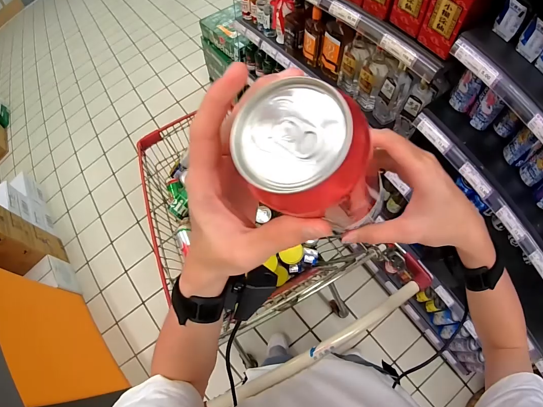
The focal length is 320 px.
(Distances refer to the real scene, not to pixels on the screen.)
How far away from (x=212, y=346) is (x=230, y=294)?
9.8 centimetres

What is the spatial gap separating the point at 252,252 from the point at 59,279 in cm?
161.8

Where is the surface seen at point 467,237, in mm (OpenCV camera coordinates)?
(180, 31, 247)

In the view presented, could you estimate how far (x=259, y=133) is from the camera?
0.147m

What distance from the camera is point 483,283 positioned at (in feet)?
0.867

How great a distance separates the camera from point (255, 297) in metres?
0.298

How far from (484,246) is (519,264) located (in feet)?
2.919

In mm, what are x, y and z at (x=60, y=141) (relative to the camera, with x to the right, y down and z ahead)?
(-1559, -447, 1895)

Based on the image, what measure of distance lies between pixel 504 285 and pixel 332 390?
0.862ft

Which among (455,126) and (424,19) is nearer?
(424,19)

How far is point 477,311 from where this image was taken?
1.024 ft

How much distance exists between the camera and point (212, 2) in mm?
2427

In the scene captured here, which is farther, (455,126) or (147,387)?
(455,126)

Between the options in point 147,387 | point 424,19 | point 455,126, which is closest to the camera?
point 147,387

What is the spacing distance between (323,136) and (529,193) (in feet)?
2.456

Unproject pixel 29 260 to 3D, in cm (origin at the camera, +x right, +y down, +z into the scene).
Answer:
(-122.6, 28.2, 121.5)

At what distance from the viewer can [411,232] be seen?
25.3cm

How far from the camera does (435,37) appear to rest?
52.5 cm

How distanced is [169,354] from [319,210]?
256 millimetres

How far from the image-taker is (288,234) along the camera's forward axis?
178mm

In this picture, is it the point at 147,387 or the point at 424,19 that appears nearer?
the point at 147,387

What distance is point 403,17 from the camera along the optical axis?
56.1cm

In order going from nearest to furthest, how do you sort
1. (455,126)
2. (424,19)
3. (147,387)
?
(147,387) < (424,19) < (455,126)
